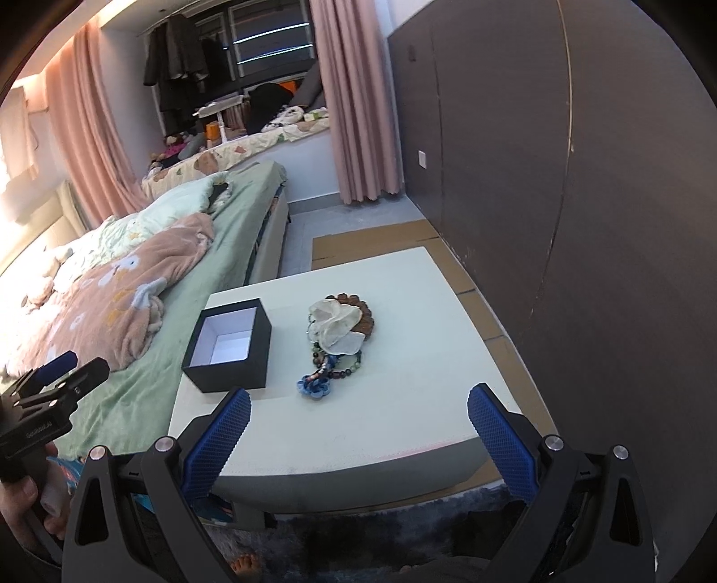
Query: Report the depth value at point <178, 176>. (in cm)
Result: 154.8 cm
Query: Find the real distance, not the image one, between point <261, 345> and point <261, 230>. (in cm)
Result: 85.1 cm
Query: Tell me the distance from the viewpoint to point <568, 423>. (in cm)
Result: 53.8 cm
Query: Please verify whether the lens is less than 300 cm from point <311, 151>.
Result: yes
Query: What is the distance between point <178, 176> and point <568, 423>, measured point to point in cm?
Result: 251.2 cm
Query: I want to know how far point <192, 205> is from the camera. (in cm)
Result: 85.5 cm
